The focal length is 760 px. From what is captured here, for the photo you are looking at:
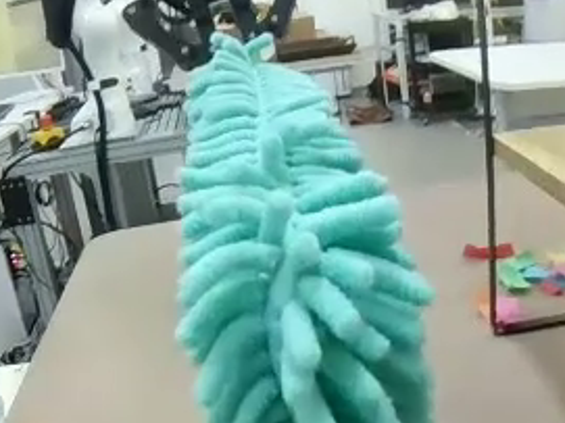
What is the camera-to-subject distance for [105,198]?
205.4 centimetres

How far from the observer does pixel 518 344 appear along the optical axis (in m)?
0.56

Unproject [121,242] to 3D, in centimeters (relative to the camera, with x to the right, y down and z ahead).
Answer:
(-19.6, 3.7, 90.5)

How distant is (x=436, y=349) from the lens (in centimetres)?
57.2

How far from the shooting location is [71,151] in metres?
2.06

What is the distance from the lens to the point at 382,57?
620.6 cm

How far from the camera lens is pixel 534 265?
684 millimetres

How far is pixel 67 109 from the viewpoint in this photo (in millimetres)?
2507

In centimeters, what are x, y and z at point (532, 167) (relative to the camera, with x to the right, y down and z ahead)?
(15.8, -3.0, 45.8)

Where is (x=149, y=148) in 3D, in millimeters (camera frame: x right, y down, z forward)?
(-377, -180, 2106)

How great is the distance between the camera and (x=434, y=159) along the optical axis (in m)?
4.35

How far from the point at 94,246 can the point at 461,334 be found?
0.50 m

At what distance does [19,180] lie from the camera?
2.15m
